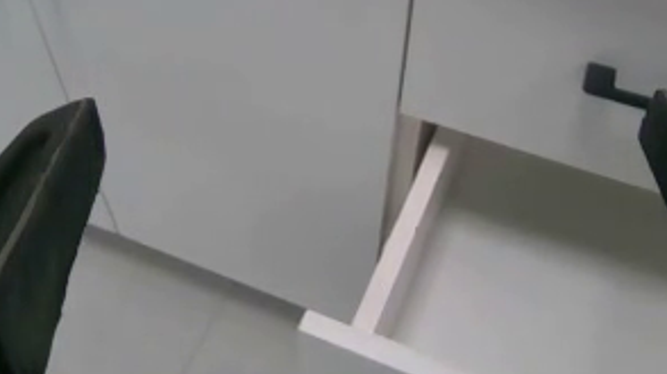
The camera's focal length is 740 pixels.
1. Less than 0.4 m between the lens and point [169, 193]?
No
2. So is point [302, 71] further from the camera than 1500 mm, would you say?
No
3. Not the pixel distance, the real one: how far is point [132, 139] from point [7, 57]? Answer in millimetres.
I get 151 mm.
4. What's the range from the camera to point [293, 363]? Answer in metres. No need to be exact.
0.99 m.
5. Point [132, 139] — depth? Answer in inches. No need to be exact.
About 31 in from the camera.
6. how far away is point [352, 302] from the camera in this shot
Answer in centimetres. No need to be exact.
About 89 cm.
